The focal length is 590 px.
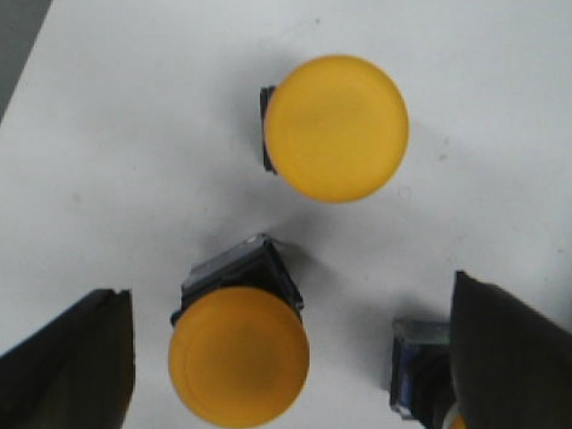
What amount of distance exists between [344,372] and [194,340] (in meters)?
0.101

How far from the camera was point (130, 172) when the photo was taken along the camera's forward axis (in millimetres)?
228

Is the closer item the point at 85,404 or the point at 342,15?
the point at 85,404

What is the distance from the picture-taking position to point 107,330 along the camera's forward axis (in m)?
0.107

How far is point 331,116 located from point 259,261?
0.065 metres

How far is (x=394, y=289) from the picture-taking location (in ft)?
0.796

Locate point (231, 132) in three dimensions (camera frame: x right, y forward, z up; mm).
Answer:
(-21, 229, 32)

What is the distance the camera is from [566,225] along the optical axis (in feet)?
0.798

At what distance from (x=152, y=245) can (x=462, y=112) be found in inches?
5.24

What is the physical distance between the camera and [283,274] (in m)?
0.212

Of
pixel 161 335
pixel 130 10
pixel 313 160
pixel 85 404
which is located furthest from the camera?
pixel 161 335

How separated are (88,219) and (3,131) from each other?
0.045 m

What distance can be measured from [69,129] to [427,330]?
0.520ft

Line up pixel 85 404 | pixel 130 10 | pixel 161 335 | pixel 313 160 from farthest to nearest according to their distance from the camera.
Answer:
pixel 161 335 > pixel 130 10 > pixel 313 160 > pixel 85 404

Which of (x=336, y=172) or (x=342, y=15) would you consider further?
(x=342, y=15)

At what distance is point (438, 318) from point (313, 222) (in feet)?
0.214

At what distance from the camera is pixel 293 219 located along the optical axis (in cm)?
23.6

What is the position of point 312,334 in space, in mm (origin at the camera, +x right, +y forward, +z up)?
(11, 243, -49)

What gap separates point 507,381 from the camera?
3.97 inches

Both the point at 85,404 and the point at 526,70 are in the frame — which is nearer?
the point at 85,404

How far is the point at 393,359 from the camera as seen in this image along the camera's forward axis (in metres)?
0.240

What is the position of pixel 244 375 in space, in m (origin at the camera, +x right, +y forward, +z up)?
(-0.011, 0.164, -0.044)

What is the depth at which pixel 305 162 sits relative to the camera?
159mm
